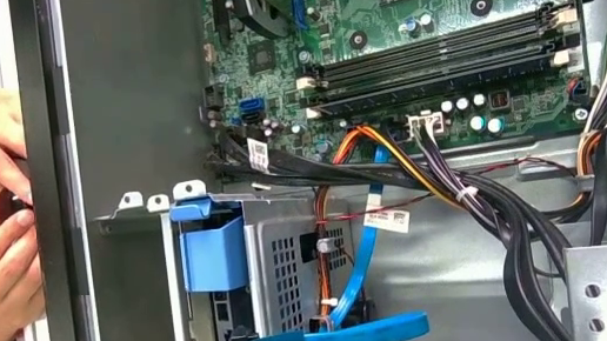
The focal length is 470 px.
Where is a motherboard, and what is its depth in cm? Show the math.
Position in the image: (334, 34)
Edge pixels: (204, 49), (582, 49)
Size in the image = 582 − 204 = 378 px
Physical size ≈ 24.8 cm
Distance = focal length × physical size ÷ size in the image = 470 × 24.8 ÷ 378 = 30.8 cm
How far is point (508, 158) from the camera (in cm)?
27.8
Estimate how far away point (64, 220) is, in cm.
21.8
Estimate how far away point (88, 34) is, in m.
0.240
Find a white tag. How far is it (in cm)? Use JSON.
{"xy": [259, 148], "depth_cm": 26.1}
